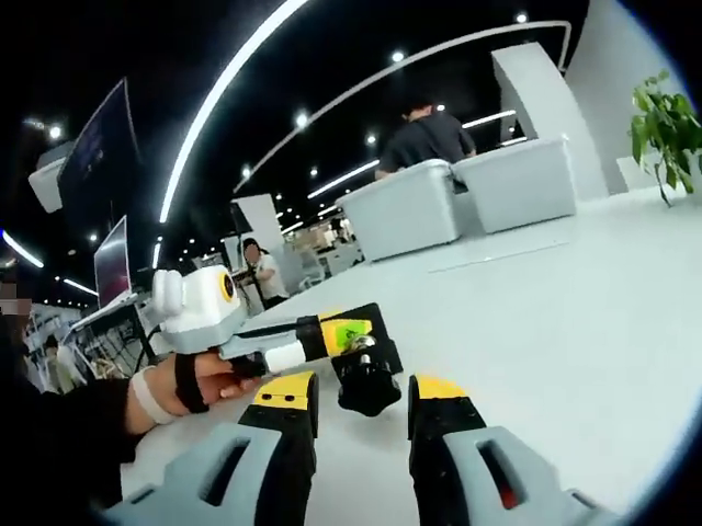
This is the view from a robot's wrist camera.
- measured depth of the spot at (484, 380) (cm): 12
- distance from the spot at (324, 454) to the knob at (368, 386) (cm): 6
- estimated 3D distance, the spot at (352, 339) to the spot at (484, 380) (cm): 11
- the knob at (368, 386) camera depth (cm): 10
